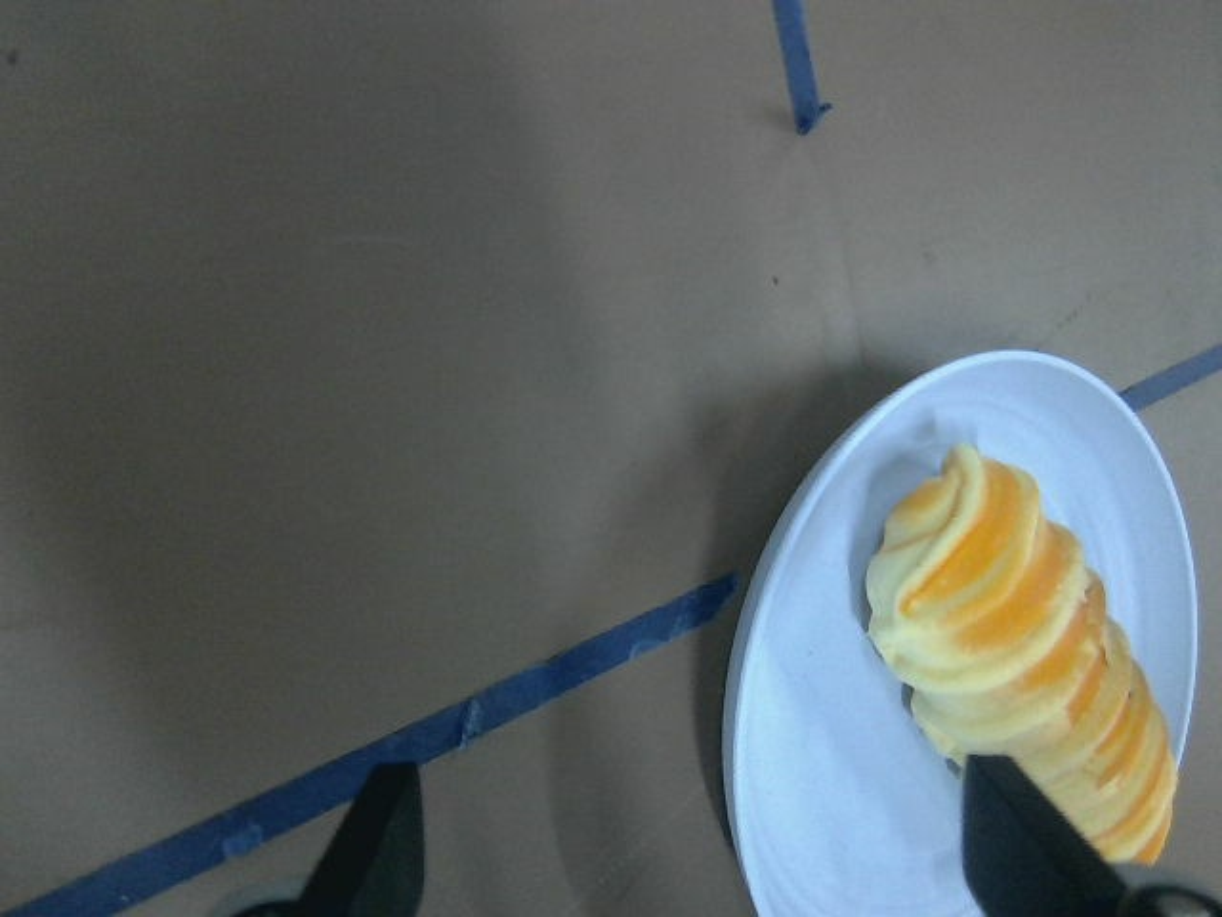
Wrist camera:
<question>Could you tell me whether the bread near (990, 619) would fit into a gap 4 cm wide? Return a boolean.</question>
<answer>false</answer>
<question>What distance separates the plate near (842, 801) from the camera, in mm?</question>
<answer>259</answer>
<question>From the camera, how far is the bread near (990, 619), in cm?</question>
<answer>23</answer>
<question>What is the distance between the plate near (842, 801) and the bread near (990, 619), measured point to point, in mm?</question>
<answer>74</answer>
